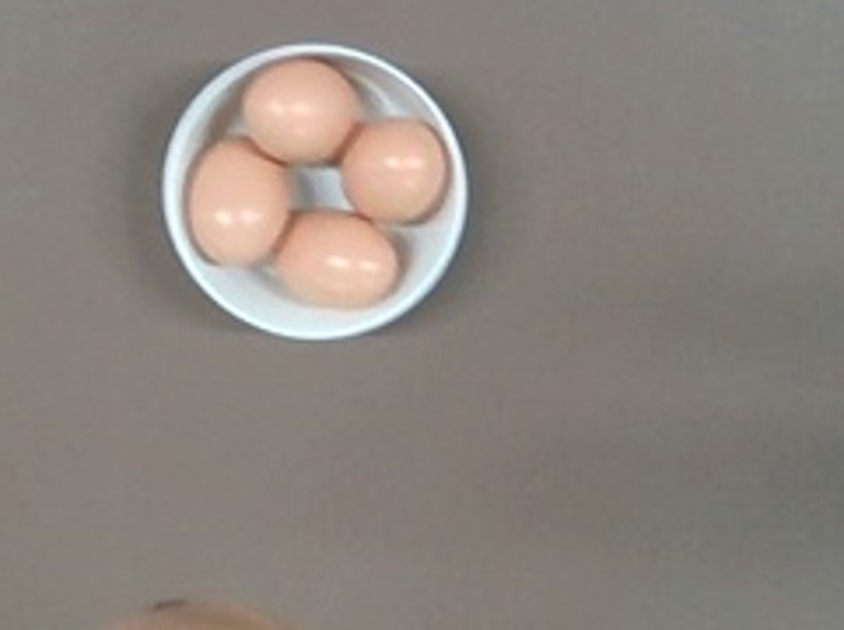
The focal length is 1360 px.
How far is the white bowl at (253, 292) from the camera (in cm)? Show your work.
Physical size ≈ 12.2 cm
Opposite edges: (178, 123), (451, 259)
Size in pixels = √((451 − 178)² + (259 − 123)²) = 305 px
Distance = focal length × physical size / size in pixels = 1360 × 12.2 / 305 = 54.4 cm
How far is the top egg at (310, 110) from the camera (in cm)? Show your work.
Physical size ≈ 4.6 cm
Opposite edges: (243, 110), (358, 110)
Size in pixels = 358 − 243 = 115 px
Distance = focal length × physical size / size in pixels = 1360 × 4.6 / 115 = 54.4 cm
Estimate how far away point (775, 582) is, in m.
0.637
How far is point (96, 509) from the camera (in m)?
0.635
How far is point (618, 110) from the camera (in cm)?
57.7
